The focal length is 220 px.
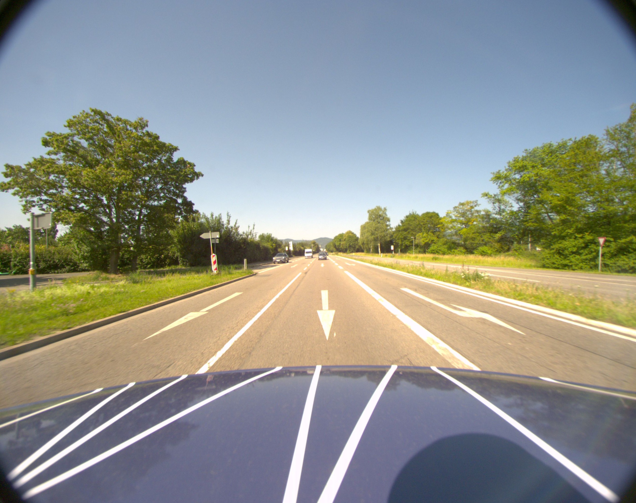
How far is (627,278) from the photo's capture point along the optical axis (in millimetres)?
14314

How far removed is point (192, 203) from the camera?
2237cm

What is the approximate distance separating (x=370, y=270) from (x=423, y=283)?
25.3ft

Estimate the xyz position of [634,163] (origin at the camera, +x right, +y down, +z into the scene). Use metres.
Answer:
(23.71, -6.77, 16.82)

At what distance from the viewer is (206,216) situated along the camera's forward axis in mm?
28768

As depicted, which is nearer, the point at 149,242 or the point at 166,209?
the point at 149,242

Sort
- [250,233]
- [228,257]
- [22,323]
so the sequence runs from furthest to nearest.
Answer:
[250,233], [228,257], [22,323]

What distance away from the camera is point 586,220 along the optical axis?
18295 millimetres

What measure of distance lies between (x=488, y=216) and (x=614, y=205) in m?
29.4

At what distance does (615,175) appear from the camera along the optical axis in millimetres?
17663

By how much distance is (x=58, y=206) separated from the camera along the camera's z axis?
13.5 m

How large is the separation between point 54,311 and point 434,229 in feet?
238

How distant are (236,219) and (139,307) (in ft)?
75.7

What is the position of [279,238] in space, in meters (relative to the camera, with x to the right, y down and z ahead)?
(-11.29, -4.31, 63.15)

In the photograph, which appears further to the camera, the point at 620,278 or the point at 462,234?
the point at 462,234

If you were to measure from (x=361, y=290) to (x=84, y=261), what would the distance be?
812 inches

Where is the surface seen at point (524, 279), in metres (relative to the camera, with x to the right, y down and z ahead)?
(11.99, 1.47, 13.04)

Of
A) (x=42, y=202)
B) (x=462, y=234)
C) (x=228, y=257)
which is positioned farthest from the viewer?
(x=462, y=234)

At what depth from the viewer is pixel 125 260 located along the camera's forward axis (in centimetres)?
2194

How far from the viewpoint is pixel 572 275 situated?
52.0ft

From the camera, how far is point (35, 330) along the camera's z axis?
4.76 m

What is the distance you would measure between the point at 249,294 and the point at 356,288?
15.0 ft

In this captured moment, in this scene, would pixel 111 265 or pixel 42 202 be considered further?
pixel 111 265
